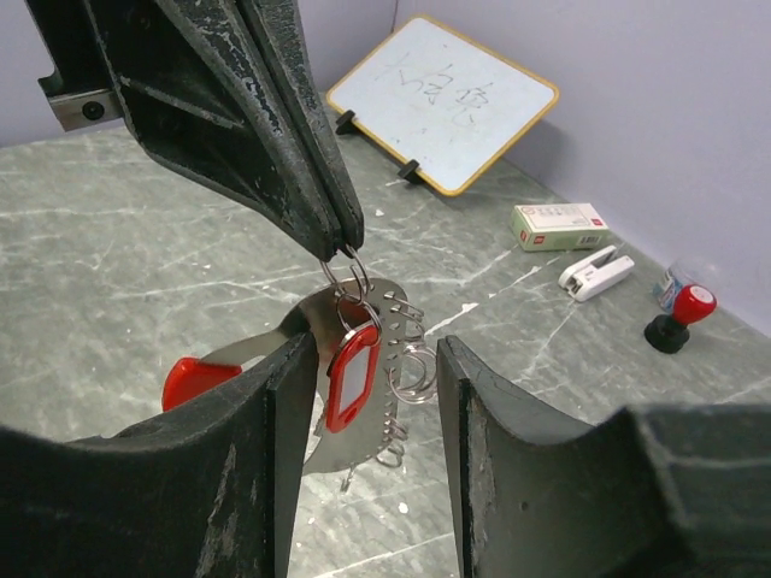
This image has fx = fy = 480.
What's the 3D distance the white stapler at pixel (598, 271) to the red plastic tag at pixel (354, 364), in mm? The direct distance between the white stapler at pixel (598, 271) and the red plastic tag at pixel (354, 364) works out to 476mm.
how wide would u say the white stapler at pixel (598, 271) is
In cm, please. The white stapler at pixel (598, 271) is roughly 4.1cm across.
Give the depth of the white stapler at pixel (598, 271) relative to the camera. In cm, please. The white stapler at pixel (598, 271) appears at a camera distance of 55.2cm.
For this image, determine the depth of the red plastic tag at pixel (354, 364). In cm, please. Relative to the camera, the red plastic tag at pixel (354, 364) sits at a depth of 14.9cm.
